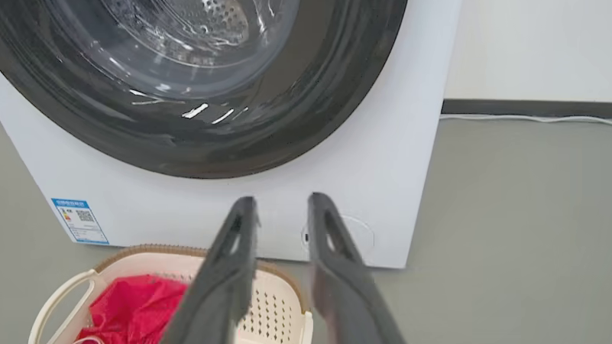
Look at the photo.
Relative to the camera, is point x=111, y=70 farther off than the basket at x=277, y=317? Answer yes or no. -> no
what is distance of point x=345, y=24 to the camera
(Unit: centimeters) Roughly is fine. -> Depth: 34 cm.
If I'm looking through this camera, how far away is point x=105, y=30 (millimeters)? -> Its depth is about 425 mm.
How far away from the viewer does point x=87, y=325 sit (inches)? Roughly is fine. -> About 18 in.
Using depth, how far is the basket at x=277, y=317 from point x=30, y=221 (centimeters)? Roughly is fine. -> Somewhere around 58 cm.
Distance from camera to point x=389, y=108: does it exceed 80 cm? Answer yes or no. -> no
